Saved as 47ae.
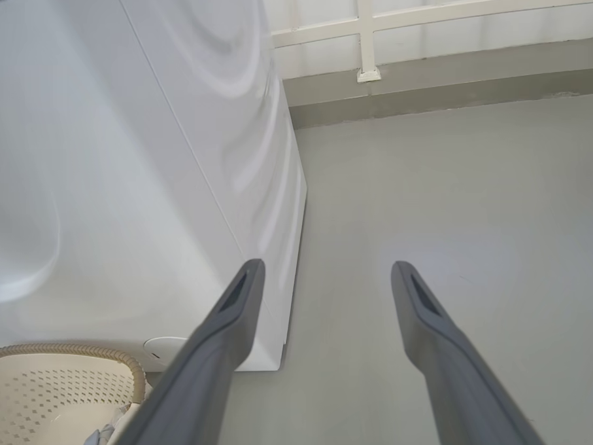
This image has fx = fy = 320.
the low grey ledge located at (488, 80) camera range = 82 cm
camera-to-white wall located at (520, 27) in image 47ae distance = 92 cm
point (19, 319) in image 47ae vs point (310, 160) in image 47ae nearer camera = point (19, 319) in image 47ae
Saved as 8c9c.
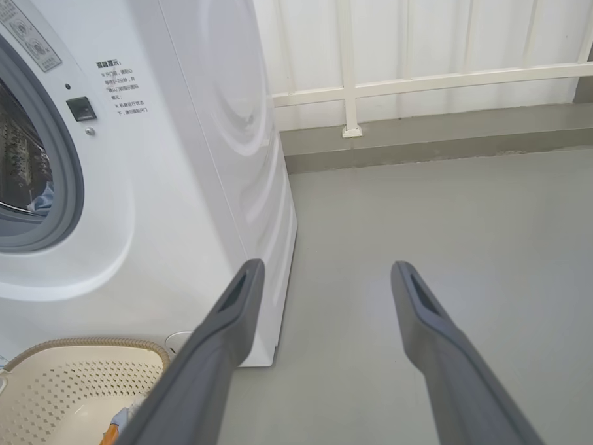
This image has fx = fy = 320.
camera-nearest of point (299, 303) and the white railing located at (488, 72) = point (299, 303)
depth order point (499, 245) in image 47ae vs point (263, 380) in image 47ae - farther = point (499, 245) in image 47ae
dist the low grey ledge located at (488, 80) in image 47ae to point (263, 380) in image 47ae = 89 cm
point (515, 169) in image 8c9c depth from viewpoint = 92 cm
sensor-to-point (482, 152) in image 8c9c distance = 101 cm
